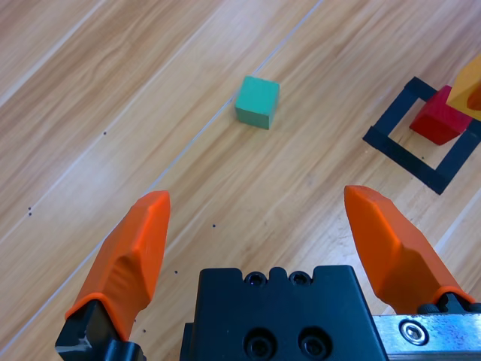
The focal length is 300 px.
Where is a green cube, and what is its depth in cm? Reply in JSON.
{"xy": [258, 99], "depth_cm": 32.3}
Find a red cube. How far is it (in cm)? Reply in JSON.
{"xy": [440, 123], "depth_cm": 30.0}
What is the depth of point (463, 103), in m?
0.261
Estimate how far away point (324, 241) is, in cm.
32.5
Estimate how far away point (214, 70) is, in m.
0.381
